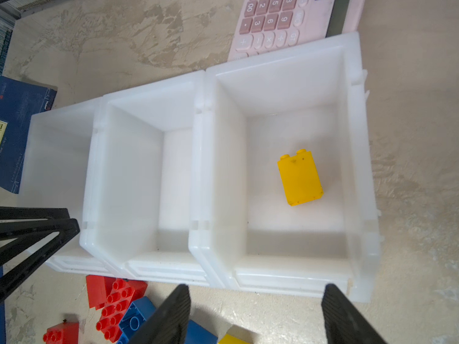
Q1. From the camera's viewpoint, on which side of the small blue plastic brick located at column 201, row 340 is the yellow lego located at column 297, row 168 located: left or right?
A1. right

Q2. If the arm carries something sideways from the small blue plastic brick located at column 201, row 340 to the yellow lego located at column 297, row 168, which direction does it move across the picture, left or right?
A2. right

Q3. If you spun the picture half a turn, which of the yellow lego located at column 297, row 168 or the small blue plastic brick located at column 201, row 340 would sit higher in the frame?
A3. the small blue plastic brick

